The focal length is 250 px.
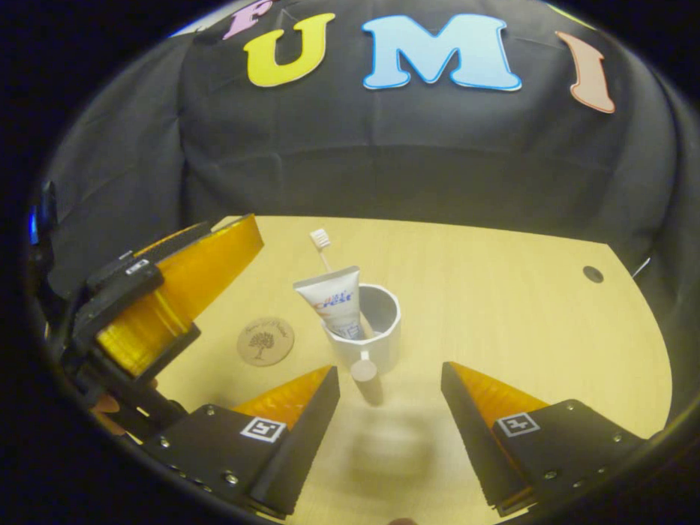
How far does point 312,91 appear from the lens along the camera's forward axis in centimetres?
50.1

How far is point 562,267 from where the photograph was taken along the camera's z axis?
0.336m

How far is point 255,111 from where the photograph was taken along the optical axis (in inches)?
22.95

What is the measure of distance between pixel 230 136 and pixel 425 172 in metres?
0.673

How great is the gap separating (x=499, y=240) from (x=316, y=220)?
43.3 cm

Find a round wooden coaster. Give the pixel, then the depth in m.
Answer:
(266, 341), 0.305 m

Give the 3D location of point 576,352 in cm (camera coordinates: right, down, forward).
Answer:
(30.5, 14.5, 19.8)

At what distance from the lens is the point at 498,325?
27.5 centimetres

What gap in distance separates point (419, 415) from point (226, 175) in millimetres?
955

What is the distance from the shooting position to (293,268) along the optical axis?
0.438 meters

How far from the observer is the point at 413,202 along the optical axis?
0.587 m

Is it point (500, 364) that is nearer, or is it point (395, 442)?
point (395, 442)

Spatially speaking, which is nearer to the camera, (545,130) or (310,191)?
(545,130)

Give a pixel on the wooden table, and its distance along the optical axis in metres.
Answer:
(508, 311), 0.290 metres

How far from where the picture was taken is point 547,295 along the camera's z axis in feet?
0.964

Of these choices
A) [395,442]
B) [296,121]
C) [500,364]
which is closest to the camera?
[395,442]

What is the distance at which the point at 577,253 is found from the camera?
35.8cm

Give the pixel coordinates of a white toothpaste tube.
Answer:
(333, 303)

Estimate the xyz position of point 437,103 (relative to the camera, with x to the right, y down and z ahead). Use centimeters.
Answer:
(17.7, -41.3, 41.0)

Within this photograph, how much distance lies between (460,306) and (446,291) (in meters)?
0.039

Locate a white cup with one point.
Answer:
(377, 335)

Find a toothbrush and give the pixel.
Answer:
(321, 241)
